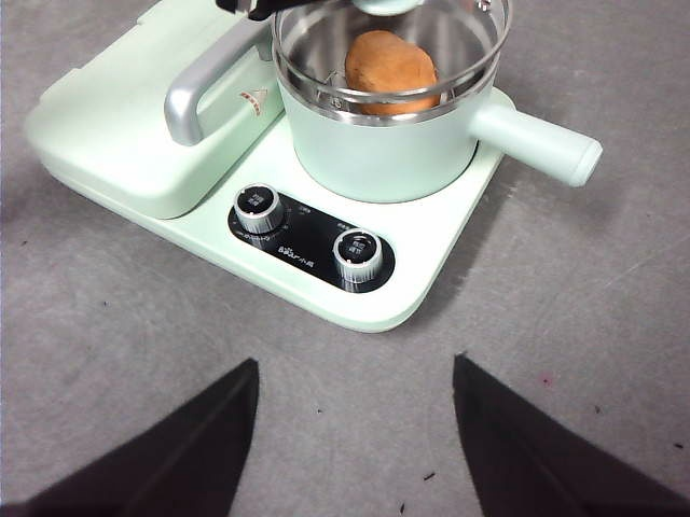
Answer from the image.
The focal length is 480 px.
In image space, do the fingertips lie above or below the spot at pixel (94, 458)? above
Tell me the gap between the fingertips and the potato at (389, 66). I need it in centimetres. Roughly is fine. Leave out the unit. 26
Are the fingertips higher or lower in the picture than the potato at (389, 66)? lower
